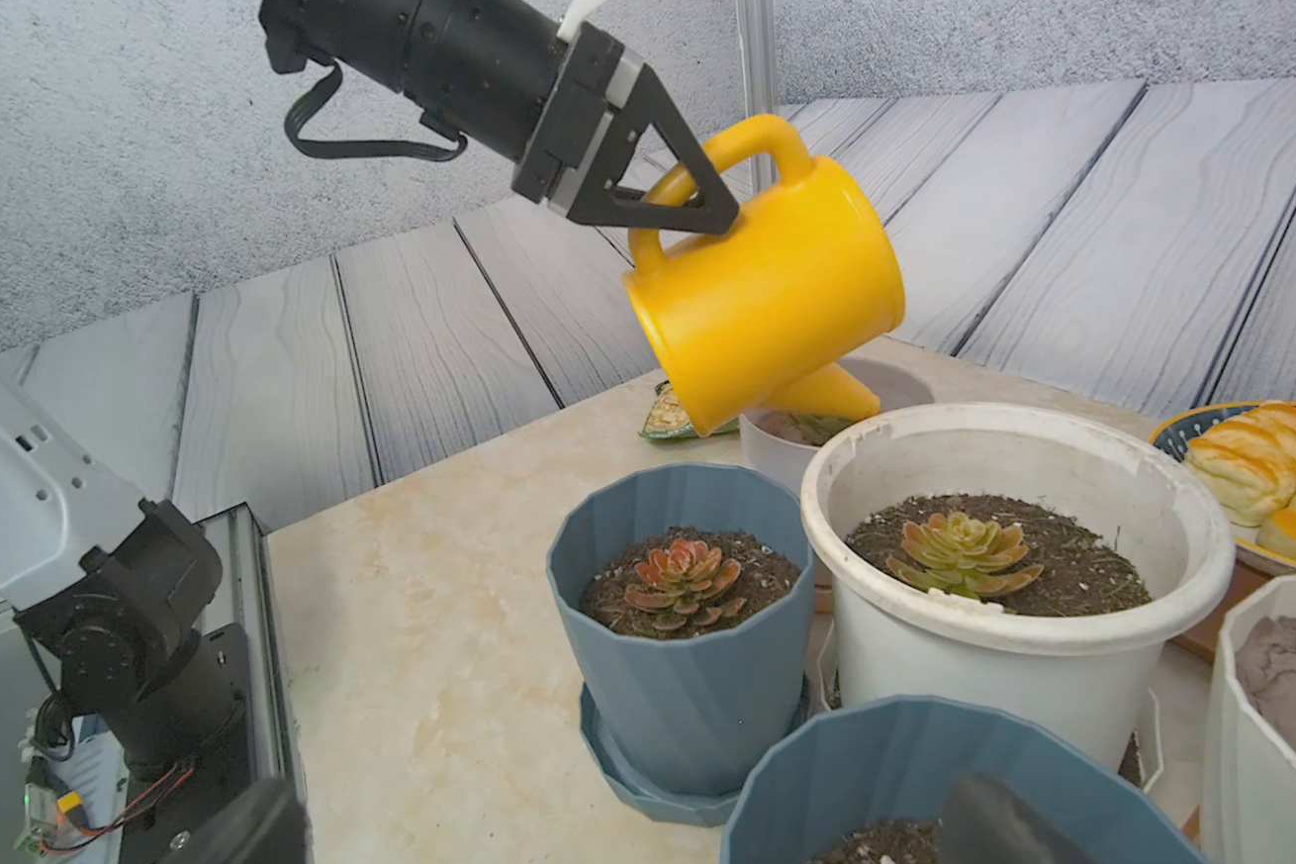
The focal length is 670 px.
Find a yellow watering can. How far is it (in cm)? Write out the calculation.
Pixel: (773, 300)
Edges: (650, 343), (885, 230)
Span in pixels = sqrt((885 - 650)**2 + (343 - 230)**2) = 261 px
Real span ~ 11.9 cm
Distance = focal length * real span / span in pixels = 670 * 11.9 / 261 = 30.5 cm
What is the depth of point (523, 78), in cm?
26.5
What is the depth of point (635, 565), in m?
0.354
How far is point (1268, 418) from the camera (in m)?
0.421
